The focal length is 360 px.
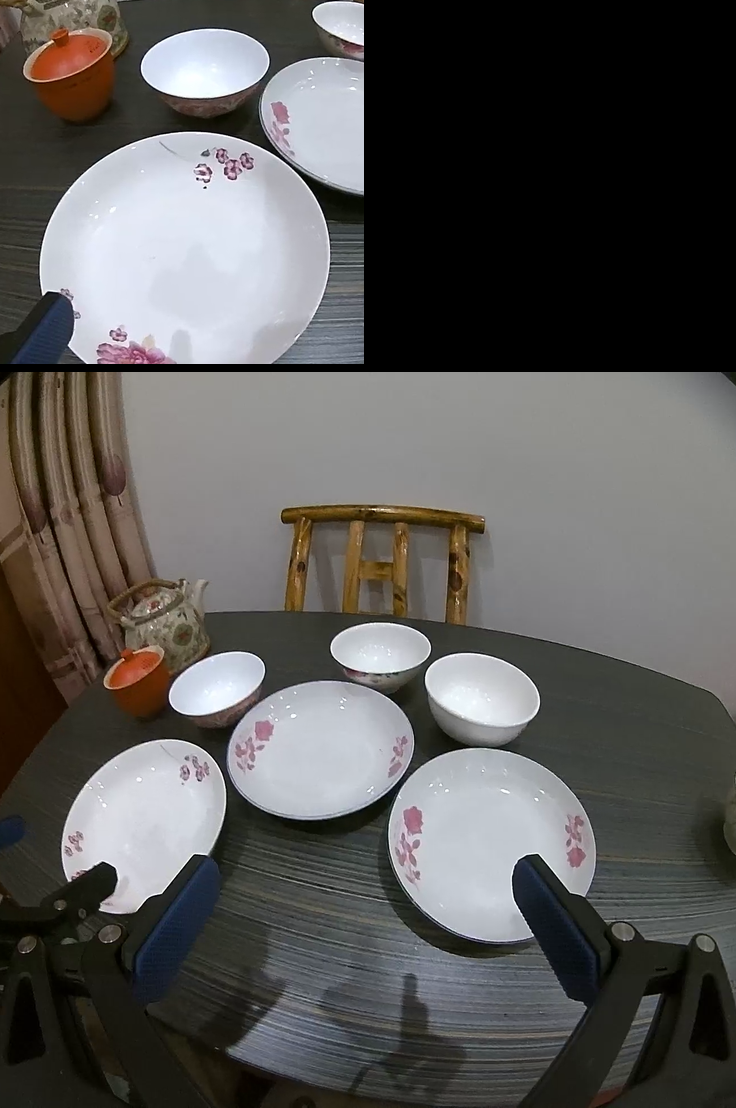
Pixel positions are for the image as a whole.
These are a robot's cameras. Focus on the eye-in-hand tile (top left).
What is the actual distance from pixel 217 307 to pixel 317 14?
317 mm

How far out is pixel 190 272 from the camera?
22.5 centimetres

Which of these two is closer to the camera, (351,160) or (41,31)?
(351,160)

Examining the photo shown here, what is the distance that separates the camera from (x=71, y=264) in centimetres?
22.3

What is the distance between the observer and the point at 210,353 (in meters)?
0.187

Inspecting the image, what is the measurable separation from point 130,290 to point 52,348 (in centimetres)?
13.5

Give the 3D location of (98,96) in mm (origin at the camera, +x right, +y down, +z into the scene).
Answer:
(-78, -78, 313)

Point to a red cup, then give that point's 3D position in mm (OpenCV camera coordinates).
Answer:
(71,75), at (-93, -88, 277)

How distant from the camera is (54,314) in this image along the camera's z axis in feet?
0.301

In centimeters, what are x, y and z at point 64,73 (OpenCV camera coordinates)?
(-10.2, -9.2, 28.4)

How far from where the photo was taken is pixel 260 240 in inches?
9.12

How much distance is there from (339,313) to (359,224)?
70 mm

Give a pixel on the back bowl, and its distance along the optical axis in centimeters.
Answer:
(359, 29), 34.7 centimeters

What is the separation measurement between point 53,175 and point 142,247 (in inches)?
4.65

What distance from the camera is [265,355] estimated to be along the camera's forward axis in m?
0.168

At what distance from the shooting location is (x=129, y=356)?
185 mm

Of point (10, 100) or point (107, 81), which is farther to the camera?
point (10, 100)

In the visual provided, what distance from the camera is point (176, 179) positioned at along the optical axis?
0.266 m

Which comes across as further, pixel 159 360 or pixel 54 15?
pixel 54 15

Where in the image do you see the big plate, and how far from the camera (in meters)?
[183,251], 0.234 meters
